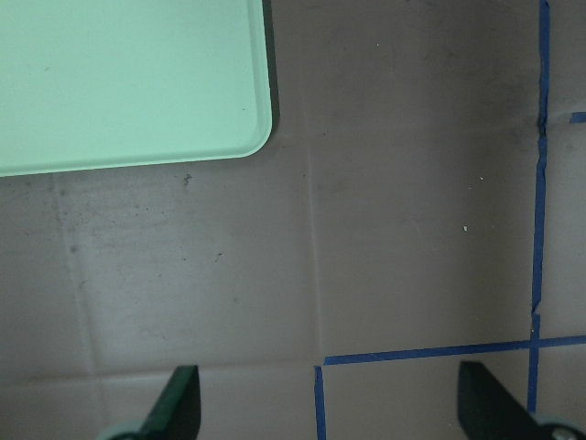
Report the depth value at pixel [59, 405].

0.473 m

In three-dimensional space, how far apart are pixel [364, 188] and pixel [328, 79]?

0.112 m

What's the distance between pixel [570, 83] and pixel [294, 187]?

0.288 m

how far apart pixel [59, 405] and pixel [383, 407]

0.363 m

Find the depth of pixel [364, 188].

0.430 m

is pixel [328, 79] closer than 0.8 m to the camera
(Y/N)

Y

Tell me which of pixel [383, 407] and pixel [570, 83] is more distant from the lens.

pixel [383, 407]

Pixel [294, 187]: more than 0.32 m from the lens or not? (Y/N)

Y

